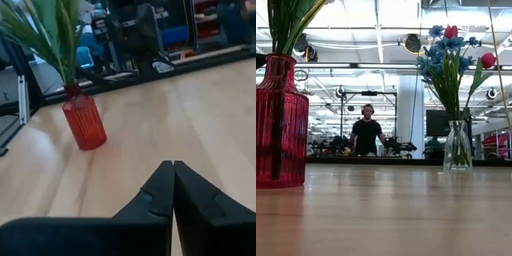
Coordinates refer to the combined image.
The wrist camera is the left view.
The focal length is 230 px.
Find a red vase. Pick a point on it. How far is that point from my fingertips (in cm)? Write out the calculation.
Where the fingertips would meet: pixel (173, 168), depth ≈ 10.9 cm
Red vase: pixel (84, 121), depth ≈ 41.1 cm
Forward = object depth - fingertip depth = 41.1 - 10.9 = 30.2 cm
Right of the fingertips ≈ -13.1 cm
Down from the fingertips ≈ -3.2 cm
Distance = √(forward² + right² + down²) = √(30.2² + (-13.1)² + (-3.2)²) = 33.1 cm
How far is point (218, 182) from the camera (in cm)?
29.7
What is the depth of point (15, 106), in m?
0.72
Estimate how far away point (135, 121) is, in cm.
49.5
